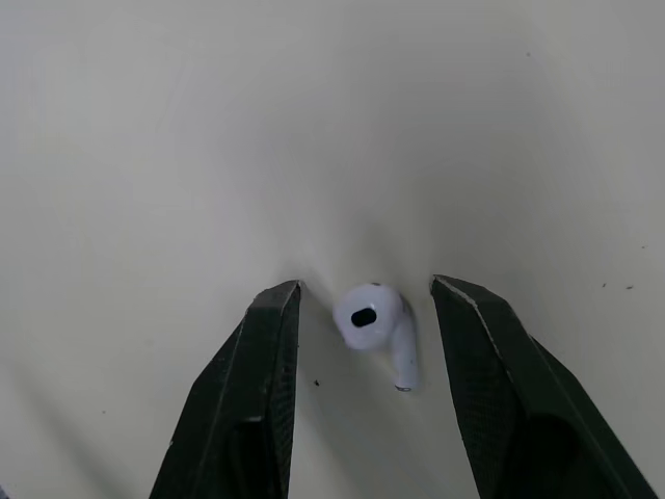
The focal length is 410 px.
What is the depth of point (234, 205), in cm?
9.9
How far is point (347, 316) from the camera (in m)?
0.10
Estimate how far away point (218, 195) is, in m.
0.10
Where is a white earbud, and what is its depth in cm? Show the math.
Location: (372, 316)
Edge pixels: (345, 295), (416, 356)
Size in the image = √((416 - 345)² + (356 - 295)²) = 94 px
True size ≈ 2.3 cm
Distance from the camera = focal length × true size / size in the image = 410 × 2.3 / 94 = 10.0 cm
